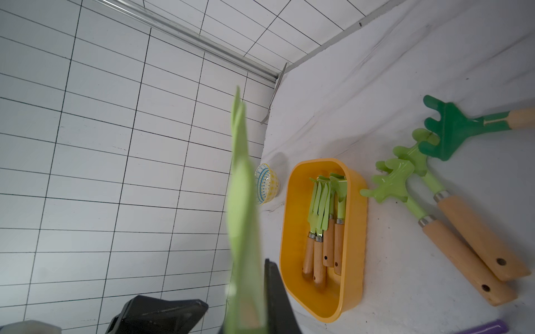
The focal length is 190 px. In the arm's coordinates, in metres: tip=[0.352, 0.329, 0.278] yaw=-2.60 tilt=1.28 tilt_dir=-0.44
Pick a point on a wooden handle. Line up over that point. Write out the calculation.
Wooden handle: pixel (457, 258)
Spot straight below the gripper: (463, 272)
Offset right in the picture ≈ 0.001 m
Offset up in the picture ≈ 0.013 m
Picture right, in the arm's axes = (cos(yaw), sin(yaw)) = (cos(-2.60), sin(-2.60)) = (-0.857, -0.516)
Picture up, in the arm's axes = (-sin(yaw), cos(yaw)) = (0.516, -0.857)
Move = offset right × picture right + offset up × picture up = 0.001 × (-0.857, -0.516) + 0.013 × (0.516, -0.857) = (0.006, -0.012) m
Goal = tip + move = (0.352, 0.329) + (0.006, -0.012) = (0.358, 0.317) m
Distance to move = √(0.006² + (-0.012)²) = 0.013 m
Lined up to begin with (within 0.02 m)? 0.013 < 0.02, so yes
